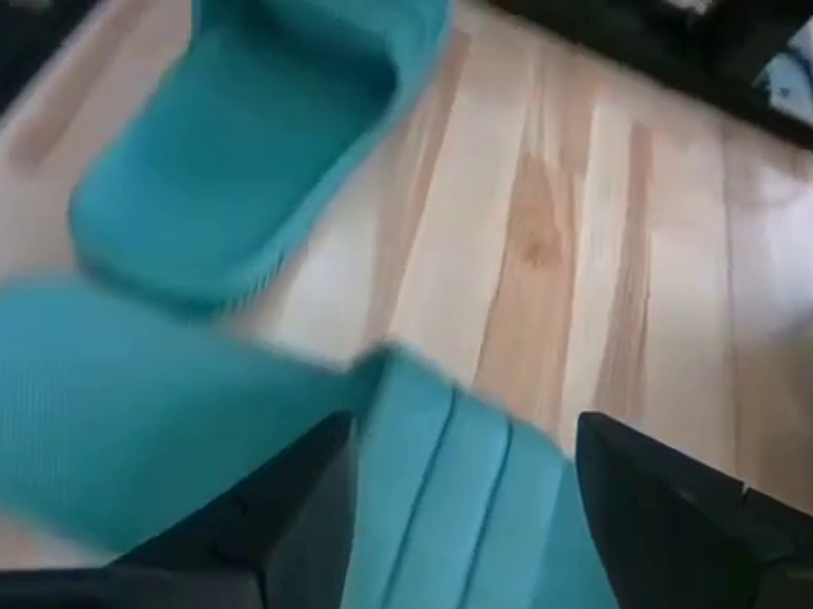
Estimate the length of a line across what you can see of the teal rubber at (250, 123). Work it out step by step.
True size ~ 9.0 cm
Endpoints: (169, 71), (342, 182)
Size in the image = sqrt((342 - 169)**2 + (182 - 71)**2) = 206 px
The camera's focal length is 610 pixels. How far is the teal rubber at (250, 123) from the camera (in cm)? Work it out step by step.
Distance = focal length * true size / size in the image = 610 * 9.0 / 206 = 26.7 cm
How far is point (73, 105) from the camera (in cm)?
27.9
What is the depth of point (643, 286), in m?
0.334
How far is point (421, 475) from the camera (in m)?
0.188
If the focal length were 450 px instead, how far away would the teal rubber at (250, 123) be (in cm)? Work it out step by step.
Distance = focal length * true size / size in the image = 450 * 9.0 / 206 = 19.7 cm
